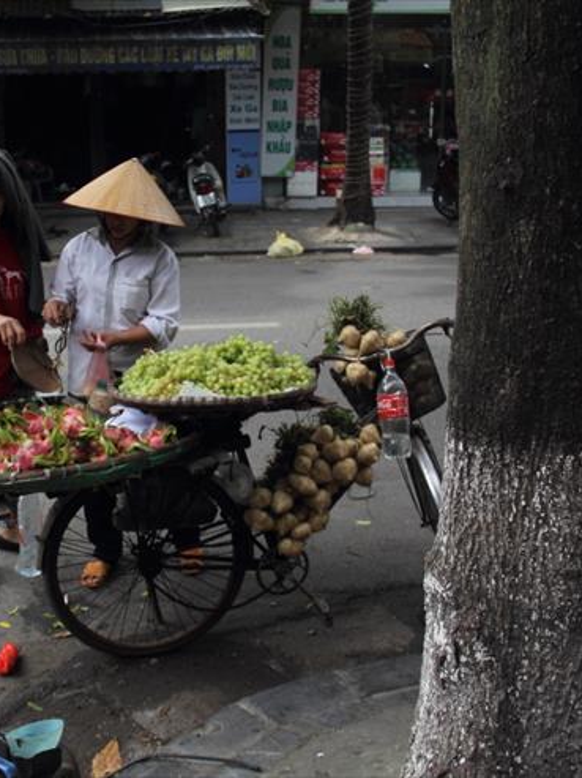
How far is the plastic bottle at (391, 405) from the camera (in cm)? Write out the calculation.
Opposite edges: (388, 350), (398, 460)
Actual span ≈ 40.0 cm
Apparent span = √((398 − 388)² + (460 − 350)²) = 110 px
Focal length ≈ 1050 px
Depth = focal length × actual span / apparent span = 1050 × 40.0 / 110 = 381.8 cm
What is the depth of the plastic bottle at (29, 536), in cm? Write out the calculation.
Opposite edges: (34, 494), (27, 579)
Actual span ≈ 33.1 cm
Apparent span = √((34 − 27)² + (579 − 494)²) = 85 px
Depth = focal length × actual span / apparent span = 1050 × 33.1 / 85 = 408.9 cm
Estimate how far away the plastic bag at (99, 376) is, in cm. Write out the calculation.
Opposite edges: (98, 349), (87, 397)
Actual span ≈ 19.6 cm
Apparent span = √((98 − 87)² + (397 − 349)²) = 49 px
Depth = focal length × actual span / apparent span = 1050 × 19.6 / 49 = 420.0 cm
